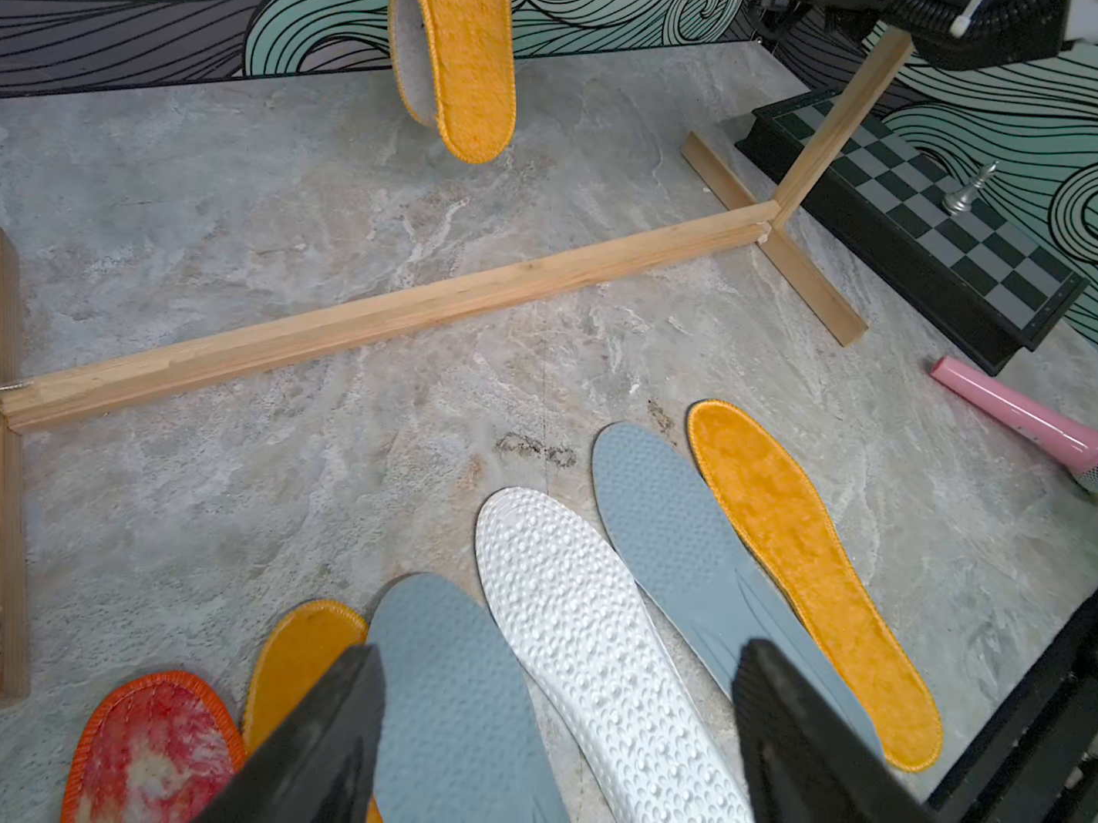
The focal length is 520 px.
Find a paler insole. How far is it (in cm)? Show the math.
Location: (567, 606)
Endpoints: (548, 695), (658, 639)
Size in the image = √((658 - 548)² + (695 - 639)²) = 123 px
True size ≈ 7.1 cm
Depth = focal length · true size / size in the image = 520 · 7.1 / 123 = 30.0 cm
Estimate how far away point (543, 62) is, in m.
0.627
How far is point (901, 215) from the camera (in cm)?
54.6
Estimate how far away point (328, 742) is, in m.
0.072
